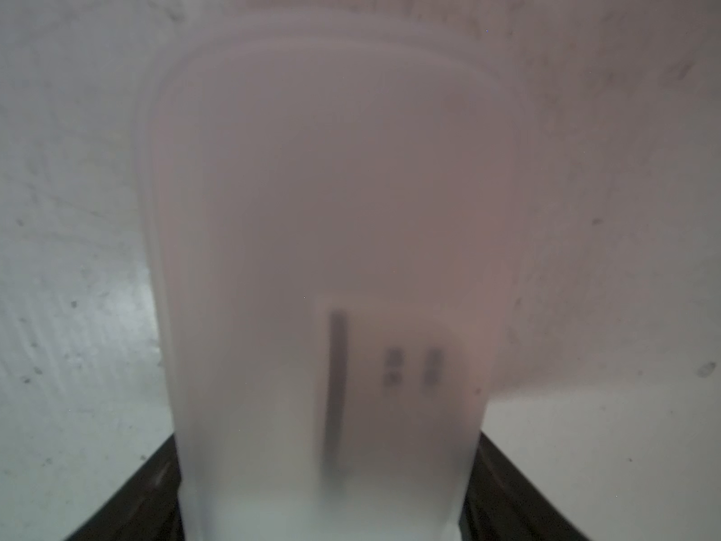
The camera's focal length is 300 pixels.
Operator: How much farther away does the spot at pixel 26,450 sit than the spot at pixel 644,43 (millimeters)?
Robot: Around 20 mm, I think.
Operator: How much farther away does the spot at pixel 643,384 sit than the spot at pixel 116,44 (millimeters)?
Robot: Around 56 mm, I think.
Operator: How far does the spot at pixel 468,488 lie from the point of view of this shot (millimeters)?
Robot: It's roughly 84 mm from the lens.
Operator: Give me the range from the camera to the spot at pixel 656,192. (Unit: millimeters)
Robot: Roughly 88 mm.
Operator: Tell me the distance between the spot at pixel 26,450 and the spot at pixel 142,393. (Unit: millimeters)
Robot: I'd say 50 mm.
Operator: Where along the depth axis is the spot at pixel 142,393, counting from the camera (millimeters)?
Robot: Roughly 91 mm.
